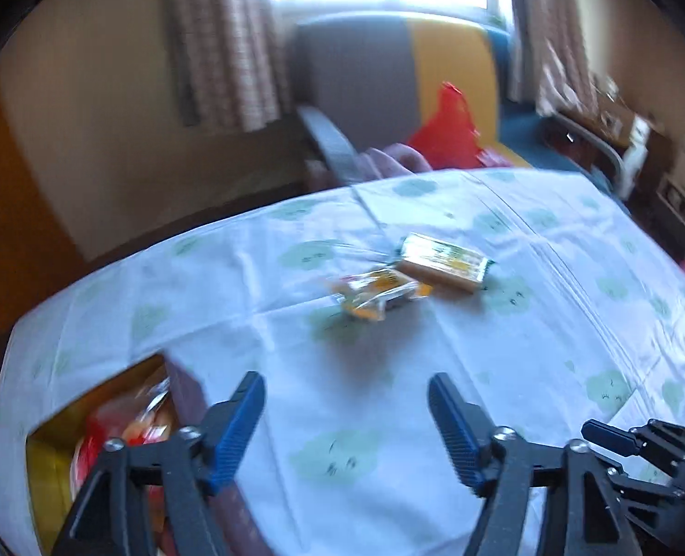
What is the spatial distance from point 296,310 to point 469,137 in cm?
61.1

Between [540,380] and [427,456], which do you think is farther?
[540,380]

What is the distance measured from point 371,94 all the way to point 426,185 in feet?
2.15

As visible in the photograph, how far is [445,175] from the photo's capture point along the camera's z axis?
0.42m

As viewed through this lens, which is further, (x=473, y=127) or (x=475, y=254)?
(x=473, y=127)

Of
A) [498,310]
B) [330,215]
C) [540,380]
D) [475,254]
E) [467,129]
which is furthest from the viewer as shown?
[467,129]

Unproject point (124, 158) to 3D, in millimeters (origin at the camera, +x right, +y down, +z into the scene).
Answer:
(-1006, -579, 935)

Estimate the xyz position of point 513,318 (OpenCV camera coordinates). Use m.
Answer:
(0.173, 0.038, 0.245)

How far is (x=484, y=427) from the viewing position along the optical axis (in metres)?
0.07

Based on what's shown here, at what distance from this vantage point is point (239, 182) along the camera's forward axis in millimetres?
1222

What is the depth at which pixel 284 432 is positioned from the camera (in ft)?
0.64

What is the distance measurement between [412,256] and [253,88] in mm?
818

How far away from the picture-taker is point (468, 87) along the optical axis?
0.84 meters

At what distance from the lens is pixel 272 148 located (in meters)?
1.15

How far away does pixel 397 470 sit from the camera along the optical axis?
0.17m

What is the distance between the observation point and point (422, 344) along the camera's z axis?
23.8 cm

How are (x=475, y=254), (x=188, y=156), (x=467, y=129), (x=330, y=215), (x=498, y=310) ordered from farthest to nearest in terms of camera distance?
(x=188, y=156)
(x=467, y=129)
(x=330, y=215)
(x=475, y=254)
(x=498, y=310)

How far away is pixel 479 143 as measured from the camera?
977 mm

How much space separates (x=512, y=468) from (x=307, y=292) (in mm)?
252

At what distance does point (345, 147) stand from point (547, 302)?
19.48 inches

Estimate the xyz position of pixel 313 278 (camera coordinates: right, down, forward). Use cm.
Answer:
(-3.0, 0.1, 29.8)

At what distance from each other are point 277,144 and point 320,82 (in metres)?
0.43

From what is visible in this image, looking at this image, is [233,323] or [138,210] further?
[138,210]
